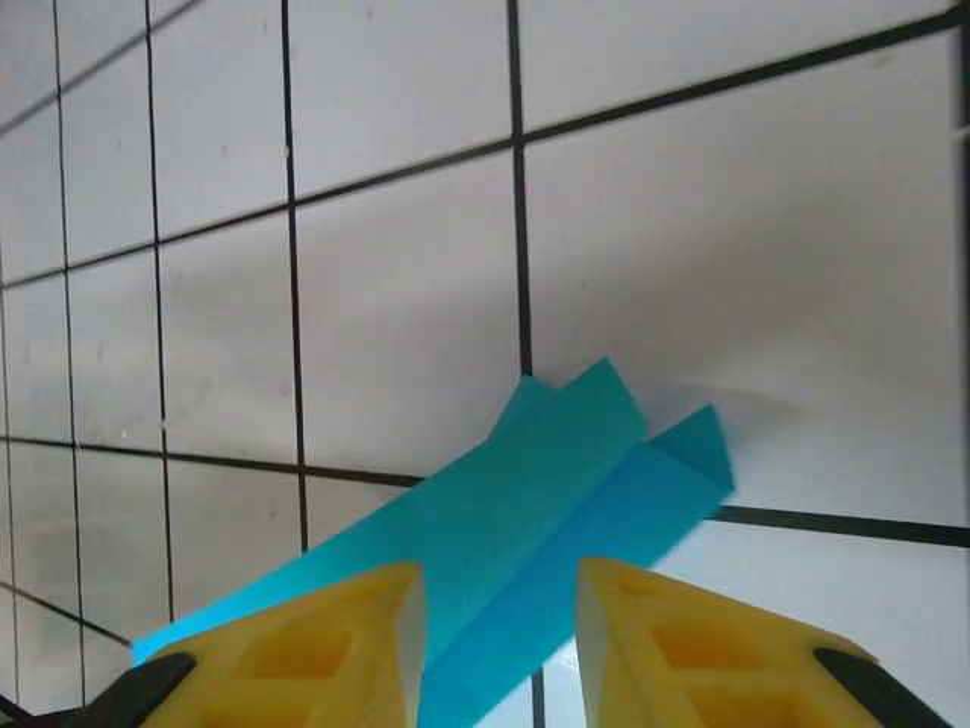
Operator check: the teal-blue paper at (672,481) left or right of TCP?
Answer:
right
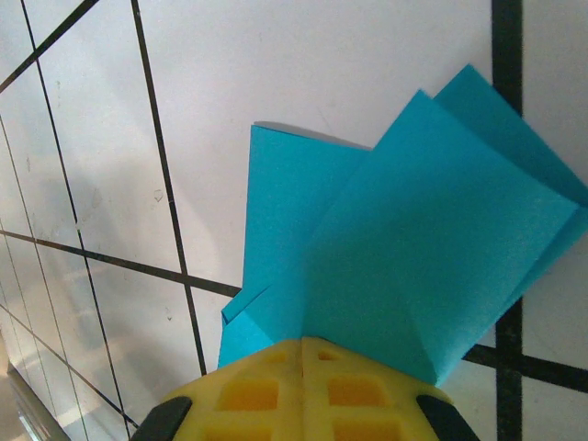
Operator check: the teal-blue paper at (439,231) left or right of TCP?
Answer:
right
